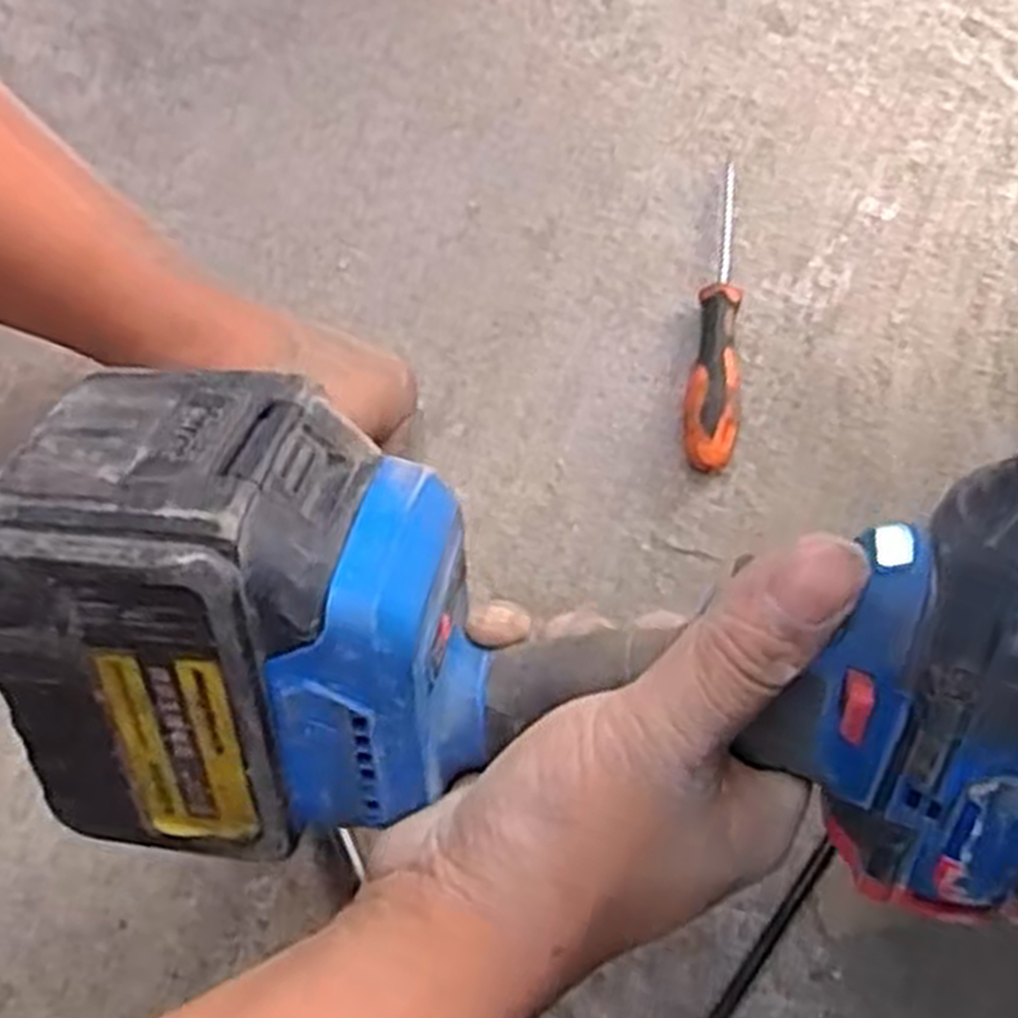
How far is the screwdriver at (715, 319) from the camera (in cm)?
52.9
